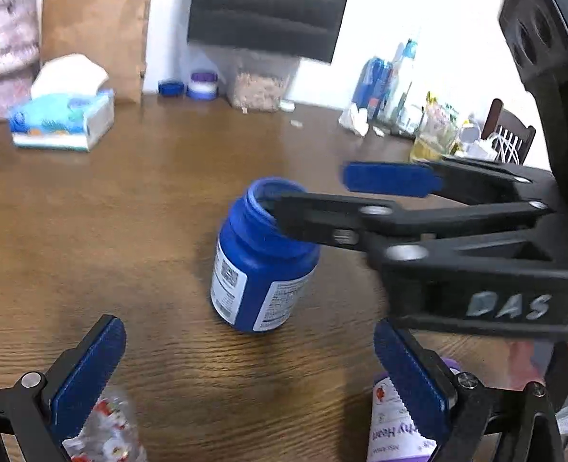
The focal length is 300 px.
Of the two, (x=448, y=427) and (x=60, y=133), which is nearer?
(x=448, y=427)

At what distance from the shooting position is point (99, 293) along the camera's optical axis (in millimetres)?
187

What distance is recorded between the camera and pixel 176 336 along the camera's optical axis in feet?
0.609

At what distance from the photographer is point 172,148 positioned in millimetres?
358

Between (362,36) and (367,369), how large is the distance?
2.225 feet

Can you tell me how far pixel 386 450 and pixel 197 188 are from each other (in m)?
0.295

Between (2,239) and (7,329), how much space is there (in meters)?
0.102

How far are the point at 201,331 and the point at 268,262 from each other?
0.266 ft

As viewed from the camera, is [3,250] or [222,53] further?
[222,53]

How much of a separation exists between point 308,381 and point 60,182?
0.317 meters

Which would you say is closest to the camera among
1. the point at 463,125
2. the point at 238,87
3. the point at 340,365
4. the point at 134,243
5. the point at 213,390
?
the point at 213,390

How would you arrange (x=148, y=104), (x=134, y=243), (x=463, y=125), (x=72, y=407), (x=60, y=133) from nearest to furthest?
(x=72, y=407), (x=134, y=243), (x=60, y=133), (x=148, y=104), (x=463, y=125)

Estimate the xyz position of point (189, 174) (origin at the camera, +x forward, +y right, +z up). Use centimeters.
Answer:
(32.5, -10.8, 6.6)

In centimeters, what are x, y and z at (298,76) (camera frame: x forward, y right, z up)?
(60.8, 4.2, 35.0)

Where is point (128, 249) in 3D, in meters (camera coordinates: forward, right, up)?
(0.225, -0.131, -0.016)

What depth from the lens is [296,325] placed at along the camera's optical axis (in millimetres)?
220

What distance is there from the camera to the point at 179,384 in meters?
0.162

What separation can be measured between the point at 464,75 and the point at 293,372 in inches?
37.79

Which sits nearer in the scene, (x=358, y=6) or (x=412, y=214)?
(x=412, y=214)

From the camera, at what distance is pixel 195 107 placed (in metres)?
0.474

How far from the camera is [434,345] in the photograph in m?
0.239

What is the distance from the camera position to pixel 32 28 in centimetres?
26.3

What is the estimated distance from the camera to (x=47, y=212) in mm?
222
